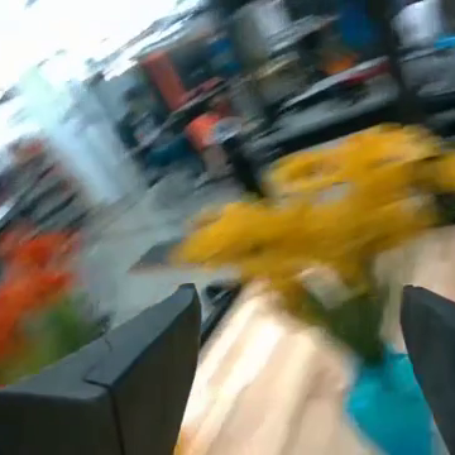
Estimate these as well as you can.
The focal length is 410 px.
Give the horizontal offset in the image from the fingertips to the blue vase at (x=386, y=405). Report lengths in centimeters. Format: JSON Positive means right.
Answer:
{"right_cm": 9.0}
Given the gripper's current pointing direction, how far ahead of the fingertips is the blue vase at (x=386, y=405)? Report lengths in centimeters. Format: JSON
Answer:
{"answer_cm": 17.3}
